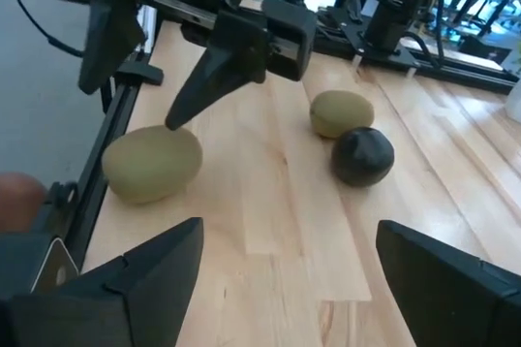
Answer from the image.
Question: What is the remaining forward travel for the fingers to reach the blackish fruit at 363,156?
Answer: 17.3 centimeters

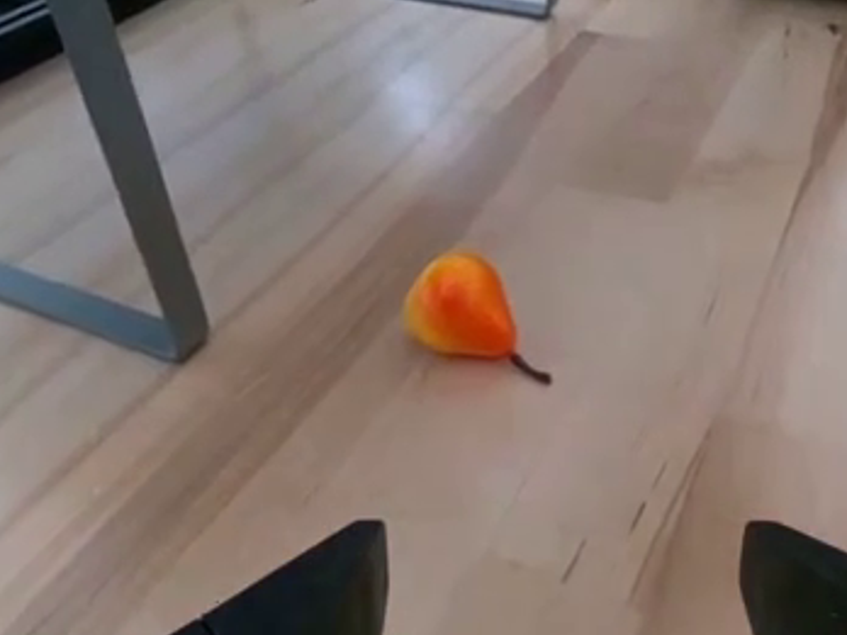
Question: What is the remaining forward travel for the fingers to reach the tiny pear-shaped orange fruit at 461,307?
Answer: 14.0 centimeters

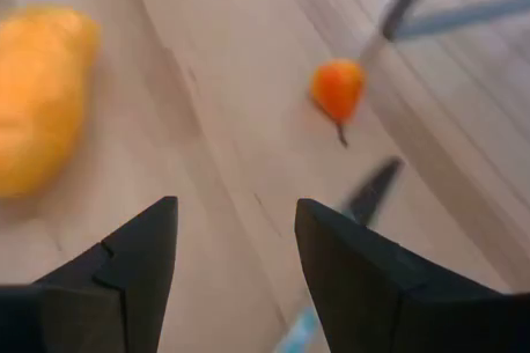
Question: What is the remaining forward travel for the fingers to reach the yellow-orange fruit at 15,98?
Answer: 6.0 centimeters

